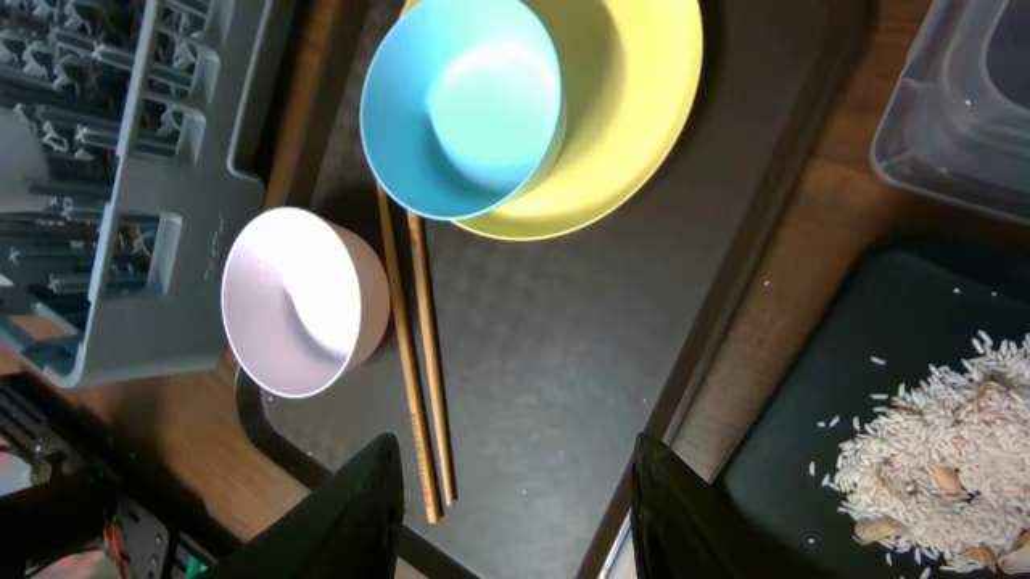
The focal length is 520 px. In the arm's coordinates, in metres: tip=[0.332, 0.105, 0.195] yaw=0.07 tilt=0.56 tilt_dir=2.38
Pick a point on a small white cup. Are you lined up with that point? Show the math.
Small white cup: at (306, 291)
Spot straight below the gripper: (659, 344)
Error right in the picture ≈ -0.245 m
Error up in the picture ≈ 0.024 m
Picture right, in the arm's axes = (cos(yaw), sin(yaw)) = (cos(0.07), sin(0.07)) = (0.998, 0.070)
Picture up, in the arm's axes = (-sin(yaw), cos(yaw)) = (-0.070, 0.998)
Move = error right × picture right + error up × picture up = -0.245 × (0.998, 0.070) + 0.024 × (-0.070, 0.998) = (-0.246, 0.007) m
Goal = tip + move = (0.332, 0.105) + (-0.246, 0.007) = (0.086, 0.112) m
Length of the move = √((-0.246)² + 0.007²) = 0.246 m
Lined up (within 0.02 m)? 0.246 ≥ 0.02, so no
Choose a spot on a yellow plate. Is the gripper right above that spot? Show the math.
Yellow plate: at (628, 41)
Spot straight below the gripper: (659, 344)
Error right in the picture ≈ -0.017 m
Error up in the picture ≈ 0.163 m
Picture right, in the arm's axes = (cos(yaw), sin(yaw)) = (cos(0.07), sin(0.07)) = (0.998, 0.070)
Picture up, in the arm's axes = (-sin(yaw), cos(yaw)) = (-0.070, 0.998)
Move = error right × picture right + error up × picture up = -0.017 × (0.998, 0.070) + 0.163 × (-0.070, 0.998) = (-0.028, 0.161) m
Goal = tip + move = (0.332, 0.105) + (-0.028, 0.161) = (0.304, 0.266) m
Length of the move = √((-0.028)² + 0.161²) = 0.163 m
Lined up (within 0.02 m)? 0.163 ≥ 0.02, so no
